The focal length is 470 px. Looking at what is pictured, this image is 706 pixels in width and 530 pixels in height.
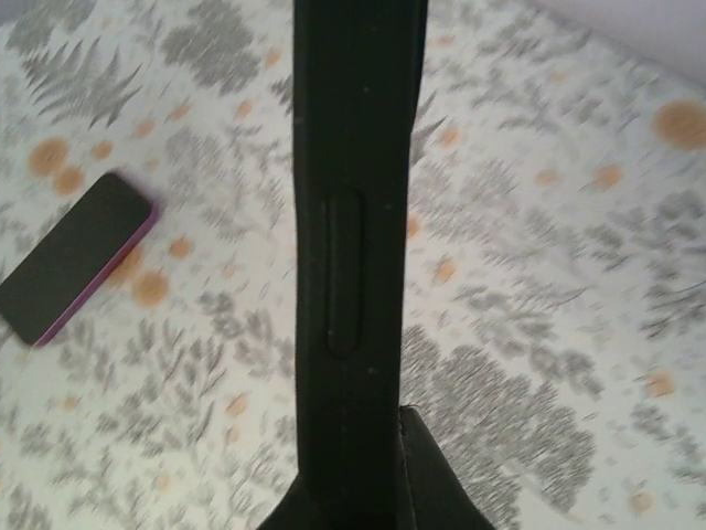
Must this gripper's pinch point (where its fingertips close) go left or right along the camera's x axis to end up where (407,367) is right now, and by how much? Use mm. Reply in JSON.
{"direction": "right", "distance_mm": 31}

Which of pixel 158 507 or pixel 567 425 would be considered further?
pixel 158 507

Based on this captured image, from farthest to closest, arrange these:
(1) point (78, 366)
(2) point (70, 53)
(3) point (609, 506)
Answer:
(2) point (70, 53) > (1) point (78, 366) > (3) point (609, 506)

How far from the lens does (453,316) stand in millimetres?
311

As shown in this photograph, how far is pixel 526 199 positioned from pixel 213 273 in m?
0.235

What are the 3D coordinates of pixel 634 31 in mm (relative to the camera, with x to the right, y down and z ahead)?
(213, -176, 349)

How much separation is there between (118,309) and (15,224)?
14.4 cm

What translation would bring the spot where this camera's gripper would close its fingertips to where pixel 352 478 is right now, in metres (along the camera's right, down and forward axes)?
(-0.005, -0.010, -0.040)

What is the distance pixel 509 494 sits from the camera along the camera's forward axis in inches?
10.53

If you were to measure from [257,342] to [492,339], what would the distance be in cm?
16.0

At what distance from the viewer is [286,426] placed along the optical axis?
1.011 ft

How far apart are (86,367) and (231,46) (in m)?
0.304

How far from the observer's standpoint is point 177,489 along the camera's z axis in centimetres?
30.9

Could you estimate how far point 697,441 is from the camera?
10.09 inches

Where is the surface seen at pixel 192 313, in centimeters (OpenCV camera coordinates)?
(-11.8, 3.5, 35.3)

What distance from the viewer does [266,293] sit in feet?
1.134

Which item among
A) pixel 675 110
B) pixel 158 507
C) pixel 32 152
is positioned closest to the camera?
pixel 158 507

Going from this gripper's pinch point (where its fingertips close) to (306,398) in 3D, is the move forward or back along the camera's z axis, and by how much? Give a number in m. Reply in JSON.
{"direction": "back", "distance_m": 0.041}

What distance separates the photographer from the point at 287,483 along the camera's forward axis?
0.211ft

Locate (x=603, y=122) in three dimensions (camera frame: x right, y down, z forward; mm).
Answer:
(182, -104, 337)

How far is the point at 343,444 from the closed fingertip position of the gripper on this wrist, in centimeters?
4.3

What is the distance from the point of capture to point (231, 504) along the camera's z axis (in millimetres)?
299

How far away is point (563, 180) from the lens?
1.076 ft

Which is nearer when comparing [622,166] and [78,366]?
[622,166]

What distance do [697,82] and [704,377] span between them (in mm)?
216

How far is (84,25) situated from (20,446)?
0.412 meters

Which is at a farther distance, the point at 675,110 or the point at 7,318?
the point at 7,318
